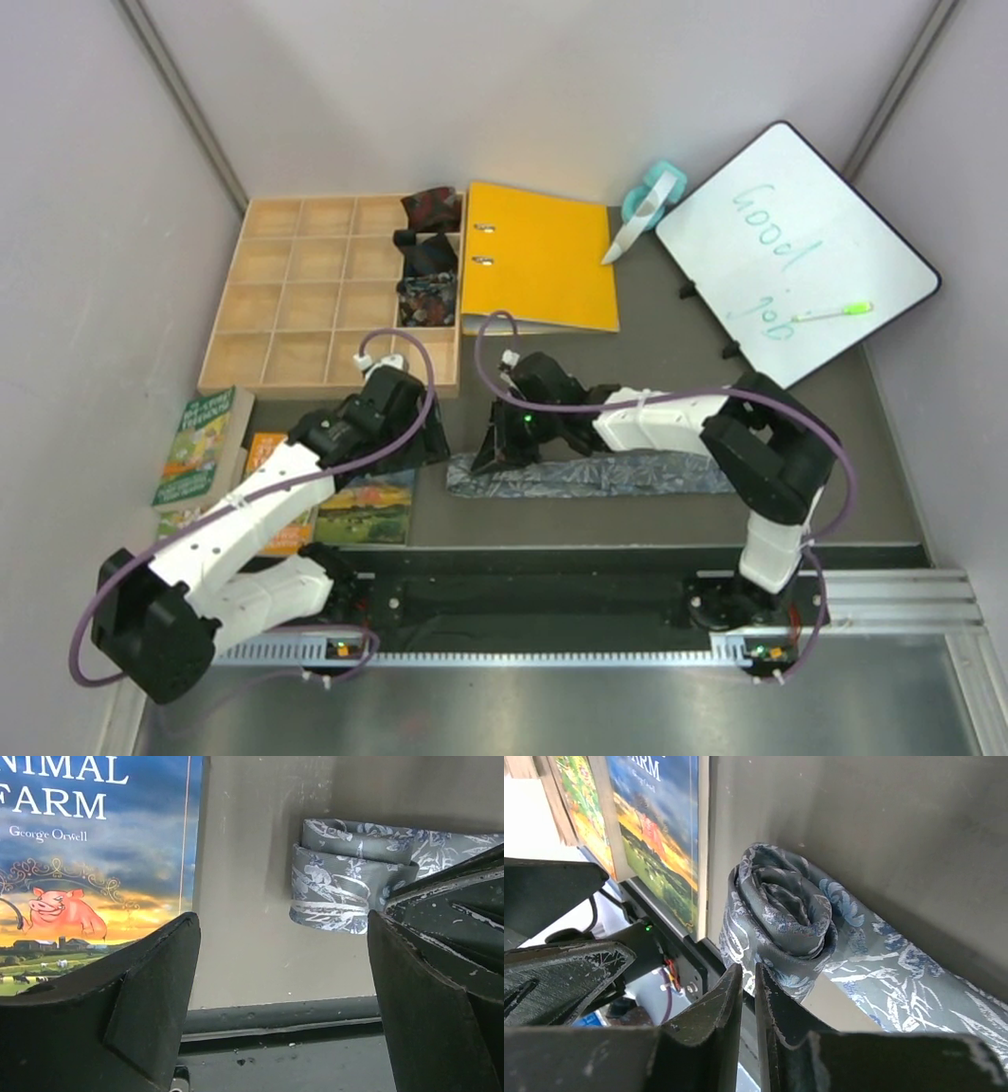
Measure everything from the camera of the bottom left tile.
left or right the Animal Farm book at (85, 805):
left
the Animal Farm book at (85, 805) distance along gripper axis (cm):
6.2
